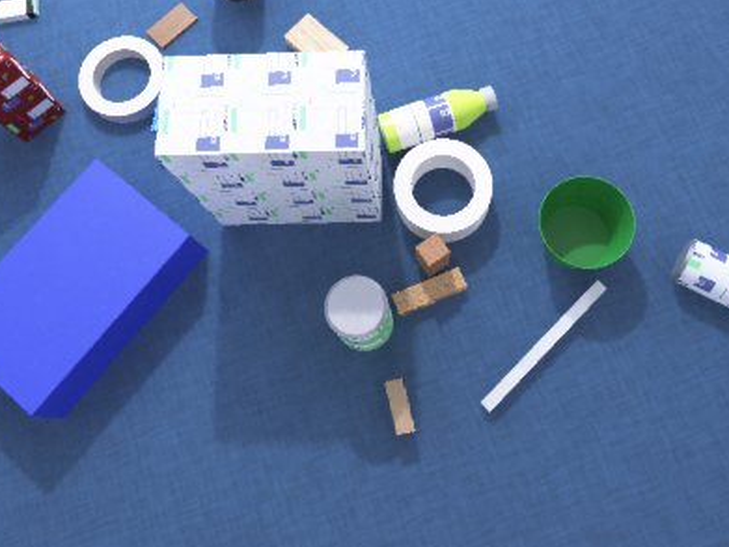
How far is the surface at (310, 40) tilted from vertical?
89°
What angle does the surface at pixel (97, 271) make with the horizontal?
0°
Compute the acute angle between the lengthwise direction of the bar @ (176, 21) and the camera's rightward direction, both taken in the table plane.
44°
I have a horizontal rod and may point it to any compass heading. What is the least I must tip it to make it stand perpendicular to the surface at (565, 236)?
90°
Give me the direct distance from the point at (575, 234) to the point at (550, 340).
5.2 inches
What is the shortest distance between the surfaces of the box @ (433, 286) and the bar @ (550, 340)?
4.0 inches
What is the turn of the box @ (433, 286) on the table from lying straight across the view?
22°
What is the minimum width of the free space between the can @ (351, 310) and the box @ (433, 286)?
0.3 inches
